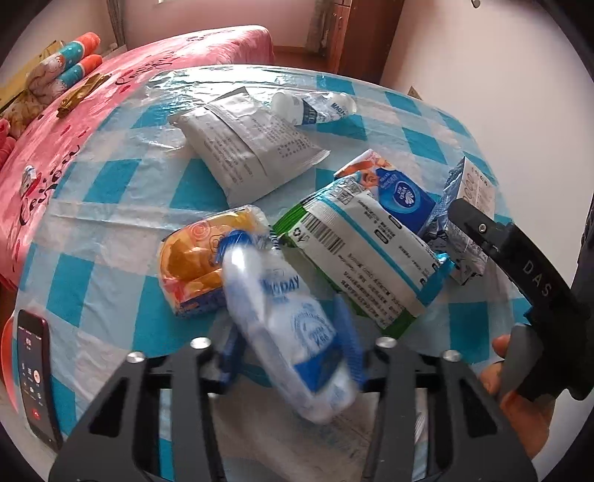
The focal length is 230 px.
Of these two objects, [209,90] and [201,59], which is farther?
[201,59]

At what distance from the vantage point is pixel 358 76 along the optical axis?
119.8 cm

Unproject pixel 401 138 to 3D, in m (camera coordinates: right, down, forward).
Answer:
(0.130, -0.126, 0.232)

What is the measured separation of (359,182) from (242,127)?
10.7 cm

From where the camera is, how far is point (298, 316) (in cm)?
9.4

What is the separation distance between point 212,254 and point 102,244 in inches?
4.21

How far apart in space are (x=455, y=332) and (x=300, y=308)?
137 millimetres

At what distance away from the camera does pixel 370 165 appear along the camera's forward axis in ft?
0.533

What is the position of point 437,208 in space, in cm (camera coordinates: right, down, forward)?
(12.0, -2.9, 16.2)

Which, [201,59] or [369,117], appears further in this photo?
[201,59]

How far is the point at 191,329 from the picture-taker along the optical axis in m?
0.123

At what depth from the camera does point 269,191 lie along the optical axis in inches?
6.64

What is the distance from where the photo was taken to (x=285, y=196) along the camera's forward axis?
17.3 centimetres

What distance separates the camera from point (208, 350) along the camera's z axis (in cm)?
7.2

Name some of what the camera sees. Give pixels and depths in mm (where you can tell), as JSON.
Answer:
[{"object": "blue-and-white tissue pack", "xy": [394, 189], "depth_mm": 154}, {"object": "crumpled white-and-blue bottle", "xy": [316, 108], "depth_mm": 199}, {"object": "soft white-and-blue plastic milk pouch", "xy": [293, 330], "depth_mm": 91}, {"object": "white printed plastic bag", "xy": [290, 441]}, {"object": "grey-white flat sachet", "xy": [245, 148], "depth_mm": 165}, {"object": "black smartphone", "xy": [35, 375]}]

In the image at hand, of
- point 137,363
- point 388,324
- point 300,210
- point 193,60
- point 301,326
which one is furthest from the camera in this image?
point 193,60

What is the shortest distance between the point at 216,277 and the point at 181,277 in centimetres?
2.2

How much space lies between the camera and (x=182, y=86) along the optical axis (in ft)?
0.822
